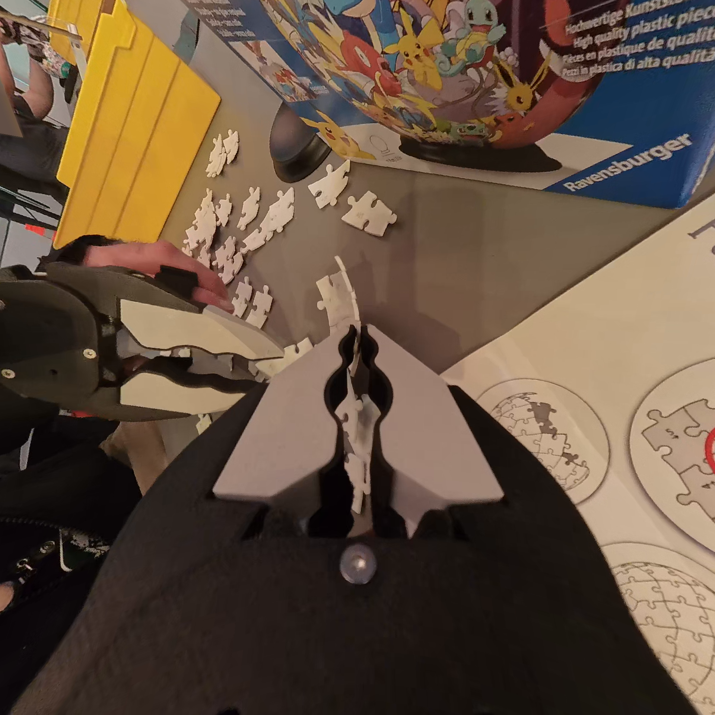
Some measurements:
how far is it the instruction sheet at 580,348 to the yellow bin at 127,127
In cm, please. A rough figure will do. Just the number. 49
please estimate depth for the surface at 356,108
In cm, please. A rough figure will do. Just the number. 14
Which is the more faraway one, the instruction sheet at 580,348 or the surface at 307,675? instruction sheet at 580,348
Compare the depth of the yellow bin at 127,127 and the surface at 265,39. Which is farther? yellow bin at 127,127
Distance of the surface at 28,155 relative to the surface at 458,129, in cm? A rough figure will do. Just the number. 188
